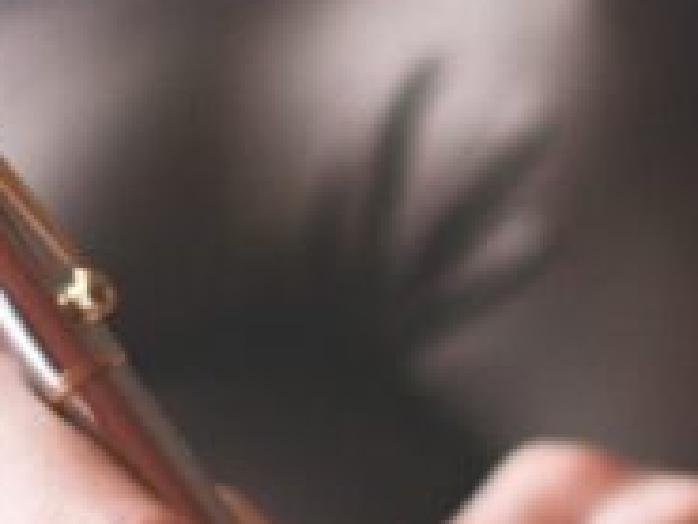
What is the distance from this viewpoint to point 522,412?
527 mm

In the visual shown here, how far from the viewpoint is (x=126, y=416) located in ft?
1.01

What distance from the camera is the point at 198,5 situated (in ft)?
1.77

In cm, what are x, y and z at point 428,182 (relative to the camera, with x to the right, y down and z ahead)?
(1, -1, 53)

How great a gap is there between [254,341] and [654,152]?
0.08m

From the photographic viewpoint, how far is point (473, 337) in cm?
53

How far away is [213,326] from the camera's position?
54cm

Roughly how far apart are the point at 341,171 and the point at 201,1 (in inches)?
1.5

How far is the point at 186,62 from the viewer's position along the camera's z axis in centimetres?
53

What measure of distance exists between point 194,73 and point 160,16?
0.04ft

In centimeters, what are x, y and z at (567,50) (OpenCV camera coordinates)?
(4, -3, 52)

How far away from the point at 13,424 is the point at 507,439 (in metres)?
0.23

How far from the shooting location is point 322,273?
0.54 m

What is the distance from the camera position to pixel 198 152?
0.53m

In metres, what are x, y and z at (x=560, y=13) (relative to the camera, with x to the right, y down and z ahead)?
(0.03, -0.04, 0.52)

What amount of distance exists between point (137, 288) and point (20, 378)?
0.23m

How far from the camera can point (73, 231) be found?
1.76 feet
